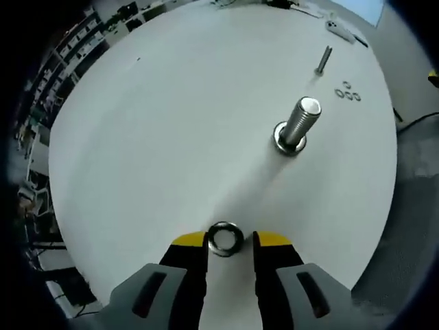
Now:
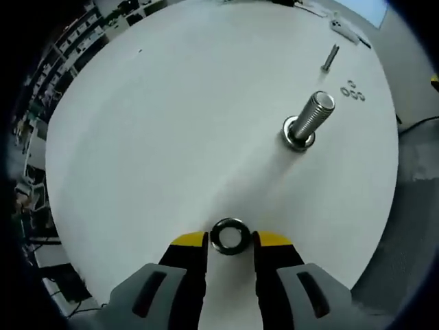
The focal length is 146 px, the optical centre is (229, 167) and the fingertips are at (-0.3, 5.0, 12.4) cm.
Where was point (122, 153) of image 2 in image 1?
[124, 159]
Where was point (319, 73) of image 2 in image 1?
[312, 76]
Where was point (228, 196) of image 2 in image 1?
[224, 200]
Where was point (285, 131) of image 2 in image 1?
[275, 137]
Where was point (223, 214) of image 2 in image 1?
[219, 217]
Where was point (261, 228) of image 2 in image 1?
[260, 229]
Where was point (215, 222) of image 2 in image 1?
[212, 224]
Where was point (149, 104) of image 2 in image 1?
[149, 111]
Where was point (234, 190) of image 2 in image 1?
[230, 195]
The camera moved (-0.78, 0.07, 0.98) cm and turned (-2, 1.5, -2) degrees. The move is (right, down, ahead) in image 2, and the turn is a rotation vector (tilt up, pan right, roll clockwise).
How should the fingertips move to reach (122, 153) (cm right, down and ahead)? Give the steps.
Same point in image 1: (124, 159)
Lens distortion: too large to triangulate
Estimated depth ≈ 15.2 cm
Right of the camera ≈ -14.0 cm
Down from the camera ≈ -1.8 cm
From the fingertips = (right, down, depth) - fingertips = (-14.0, -1.8, 15.2) - (-0.3, 5.0, 12.4) = (-13.7, -6.8, 2.8) cm
Is that point where the fingertips would close? no
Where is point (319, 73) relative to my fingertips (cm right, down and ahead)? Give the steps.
Same point in image 1: (312, 76)
Lens distortion: too large to triangulate
Estimated depth ≈ 16.9 cm
Right of the camera ≈ 15.0 cm
Down from the camera ≈ -15.7 cm
From the fingertips = (right, down, depth) - fingertips = (15.0, -15.7, 16.9) - (-0.3, 5.0, 12.4) = (15.3, -20.7, 4.5) cm
Is that point where the fingertips would close? no
